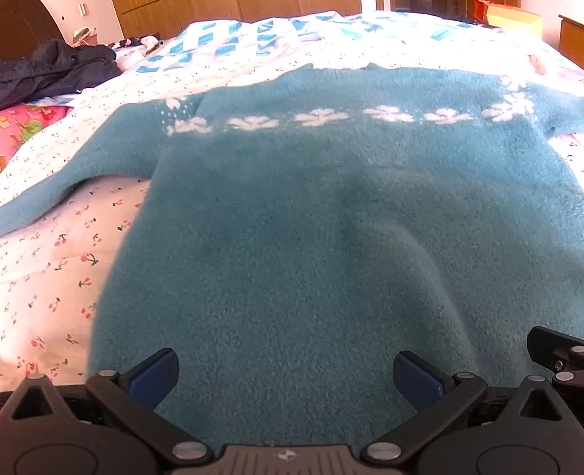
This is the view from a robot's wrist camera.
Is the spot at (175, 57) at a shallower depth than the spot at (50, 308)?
No.
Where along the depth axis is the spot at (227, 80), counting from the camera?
50.2 centimeters.
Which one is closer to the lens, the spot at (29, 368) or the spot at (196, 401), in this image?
The spot at (196, 401).
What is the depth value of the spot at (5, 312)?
21.3 centimeters.
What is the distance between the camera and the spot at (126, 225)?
25.7 centimeters.
